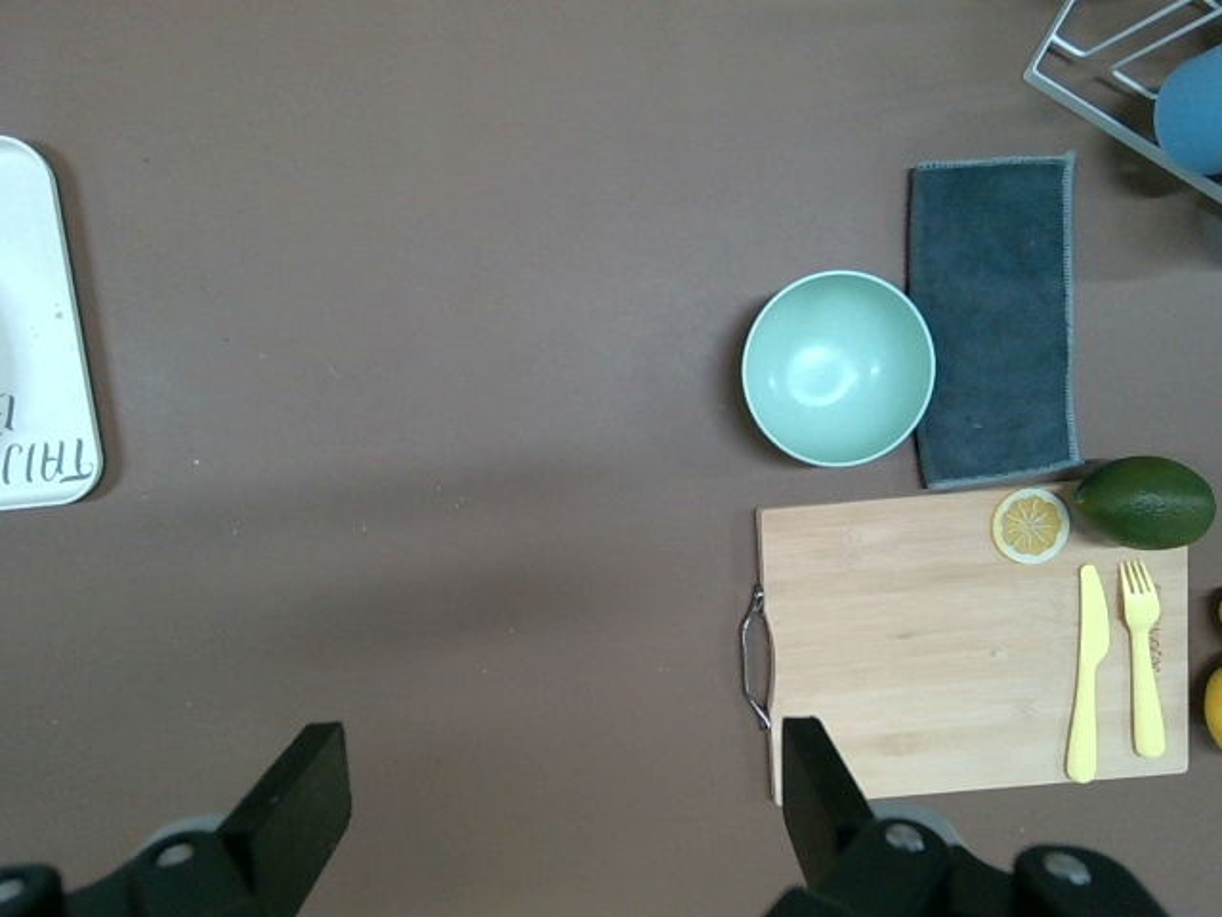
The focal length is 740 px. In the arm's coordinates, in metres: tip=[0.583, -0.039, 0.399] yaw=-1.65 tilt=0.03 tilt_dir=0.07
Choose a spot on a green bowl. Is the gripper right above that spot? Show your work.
Green bowl: at (837, 354)
Going straight down, the gripper lands at: (598, 494)
Offset right in the image ≈ 0.175 m
Offset up in the image ≈ 0.103 m
Image right, in the arm's axes = (cos(yaw), sin(yaw)) = (cos(-1.65), sin(-1.65)) = (-0.079, -0.997)
Image up, in the arm's axes = (-sin(yaw), cos(yaw)) = (0.997, -0.079)
Move = offset right * image right + offset up * image up = 0.175 * (-0.079, -0.997) + 0.103 * (0.997, -0.079) = (0.089, -0.183) m
New position = tip + move = (0.583, -0.039) + (0.089, -0.183) = (0.672, -0.222) m
Distance to move = sqrt(0.089^2 + (-0.183)^2) = 0.203 m
Lined up (within 0.02 m)? 0.203 >= 0.02, so no
